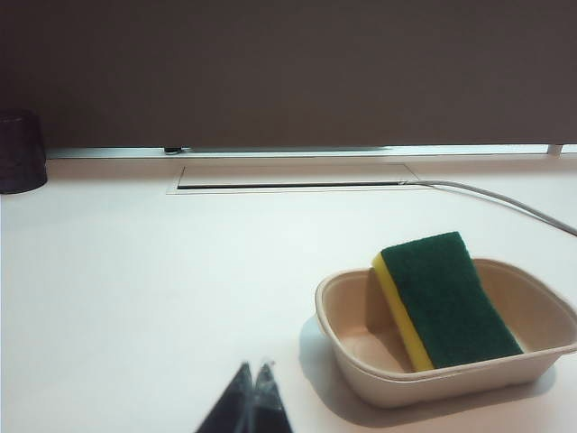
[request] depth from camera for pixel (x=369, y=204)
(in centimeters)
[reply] Estimated at 55.4 centimeters.
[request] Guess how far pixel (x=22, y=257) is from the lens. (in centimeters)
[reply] It's about 42.2 centimeters away.
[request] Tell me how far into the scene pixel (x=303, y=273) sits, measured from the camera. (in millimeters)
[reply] I'd say 408 millimeters.
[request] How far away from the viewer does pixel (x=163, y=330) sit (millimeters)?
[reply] Approximately 334 millimeters.
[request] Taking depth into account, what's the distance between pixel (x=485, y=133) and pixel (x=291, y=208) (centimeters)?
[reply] Roughly 39.8 centimeters.
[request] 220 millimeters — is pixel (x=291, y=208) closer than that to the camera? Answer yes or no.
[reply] no
